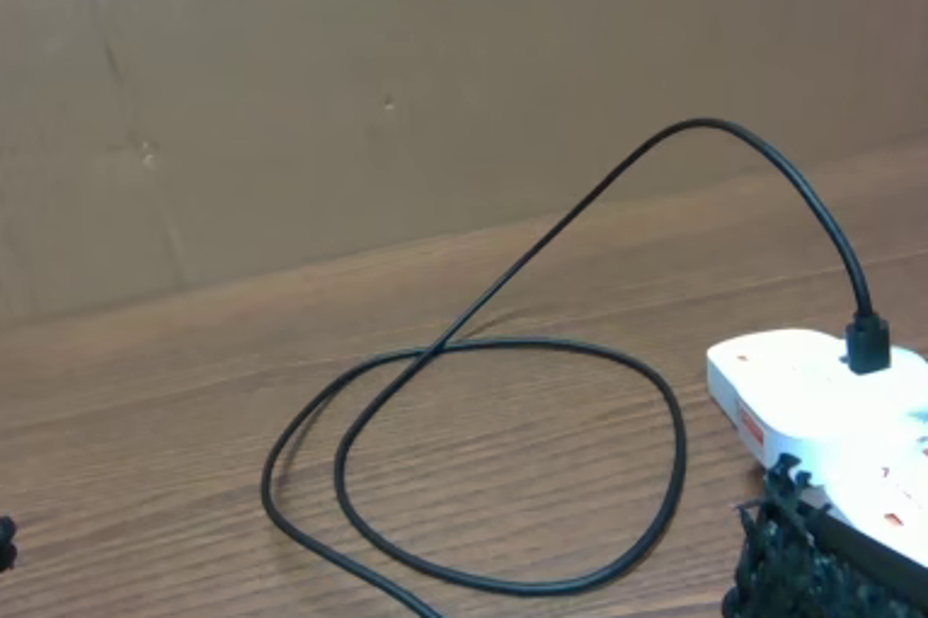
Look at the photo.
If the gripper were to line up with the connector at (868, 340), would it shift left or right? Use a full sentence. The side of the gripper that the connector at (868, 340) is on is the right.
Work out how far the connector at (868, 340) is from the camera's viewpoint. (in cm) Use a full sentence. The range from the camera to the connector at (868, 340) is 29.3 cm.
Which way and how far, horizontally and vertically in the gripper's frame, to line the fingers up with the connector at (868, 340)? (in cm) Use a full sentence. In the gripper's own frame, pointing the fingers straight at the connector at (868, 340) calls for a shift of 18.6 cm right and 8.3 cm down.
